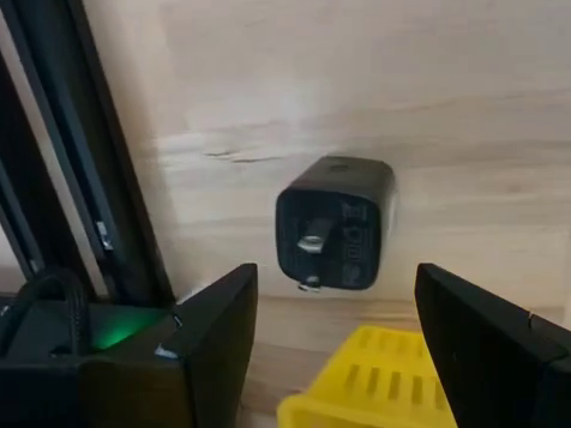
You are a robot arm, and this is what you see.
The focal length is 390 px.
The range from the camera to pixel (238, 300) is 3.3 inches.
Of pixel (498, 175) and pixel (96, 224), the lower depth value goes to pixel (498, 175).
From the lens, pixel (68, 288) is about 7.5 inches away.
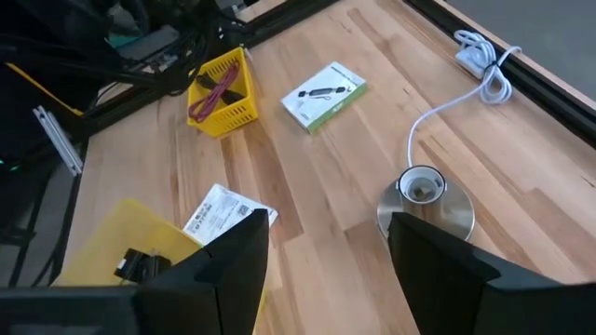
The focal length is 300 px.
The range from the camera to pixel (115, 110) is 27.3 inches.
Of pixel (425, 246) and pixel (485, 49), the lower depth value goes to pixel (425, 246).
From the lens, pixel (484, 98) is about 14.9 inches away.
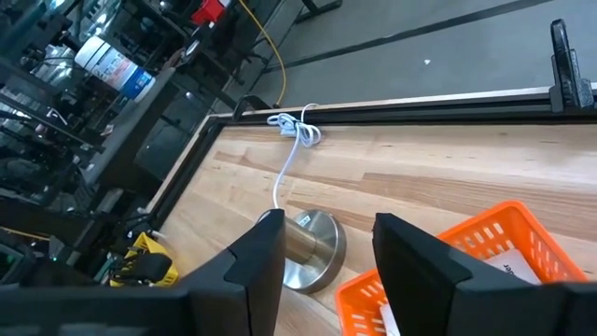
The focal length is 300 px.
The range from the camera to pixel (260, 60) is 138.8 inches.
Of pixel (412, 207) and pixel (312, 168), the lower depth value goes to pixel (412, 207).
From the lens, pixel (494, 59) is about 55.7 inches away.
